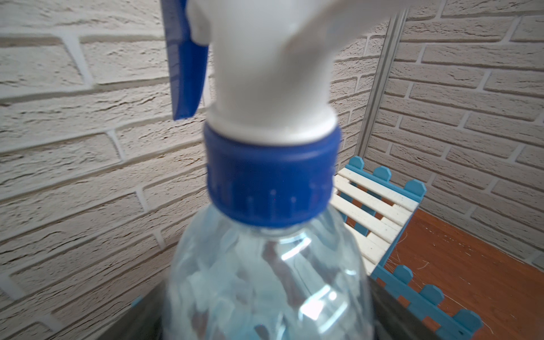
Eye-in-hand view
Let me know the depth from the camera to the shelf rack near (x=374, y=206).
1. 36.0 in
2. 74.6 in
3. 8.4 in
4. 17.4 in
3
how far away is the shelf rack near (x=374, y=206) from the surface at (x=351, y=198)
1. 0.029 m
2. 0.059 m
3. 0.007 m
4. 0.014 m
1
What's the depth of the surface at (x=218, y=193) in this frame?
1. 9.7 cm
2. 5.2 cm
2
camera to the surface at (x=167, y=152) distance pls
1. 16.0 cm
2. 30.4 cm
2
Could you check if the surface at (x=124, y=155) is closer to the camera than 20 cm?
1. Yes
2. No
2
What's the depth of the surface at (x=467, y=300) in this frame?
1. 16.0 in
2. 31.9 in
1
